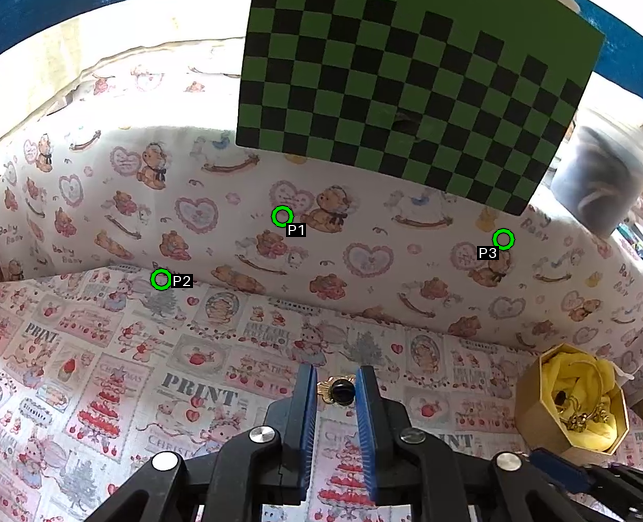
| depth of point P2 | 26 centimetres |
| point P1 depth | 22 centimetres |
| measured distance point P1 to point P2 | 13 centimetres |
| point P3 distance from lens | 20 centimetres |
